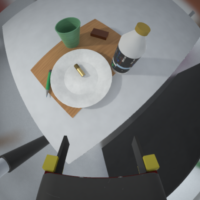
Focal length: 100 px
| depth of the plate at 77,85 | 31.9 cm. |
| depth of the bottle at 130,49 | 19.5 cm. |
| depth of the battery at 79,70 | 31.1 cm. |
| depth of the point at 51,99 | 31.4 cm. |
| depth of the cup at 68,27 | 28.4 cm. |
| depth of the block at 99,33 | 33.3 cm. |
